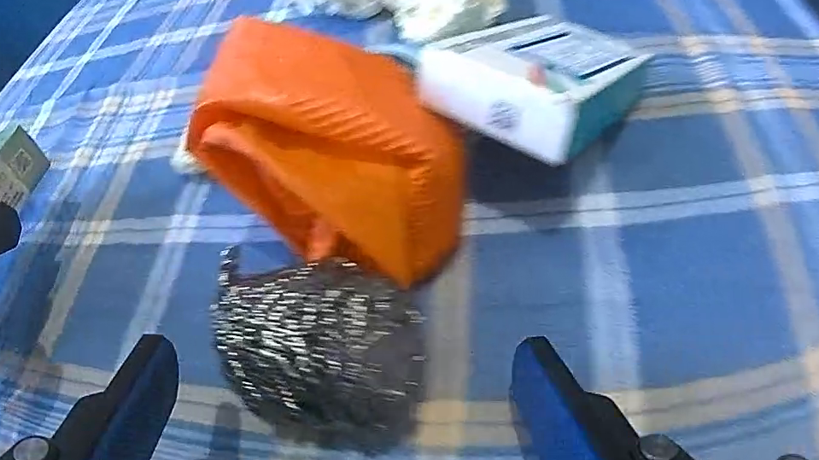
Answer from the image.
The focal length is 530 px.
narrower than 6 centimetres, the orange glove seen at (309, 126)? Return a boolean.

False

